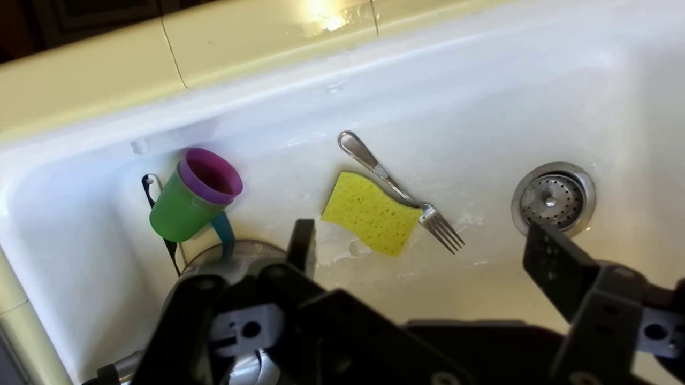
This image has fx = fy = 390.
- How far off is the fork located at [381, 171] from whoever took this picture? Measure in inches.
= 19.7
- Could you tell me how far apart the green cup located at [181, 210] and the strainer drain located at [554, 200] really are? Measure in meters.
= 0.469
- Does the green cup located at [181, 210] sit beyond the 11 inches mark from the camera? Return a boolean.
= true
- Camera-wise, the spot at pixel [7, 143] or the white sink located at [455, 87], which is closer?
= spot at pixel [7, 143]
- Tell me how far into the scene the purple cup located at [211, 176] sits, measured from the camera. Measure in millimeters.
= 484
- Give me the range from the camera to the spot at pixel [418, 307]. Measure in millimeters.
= 557
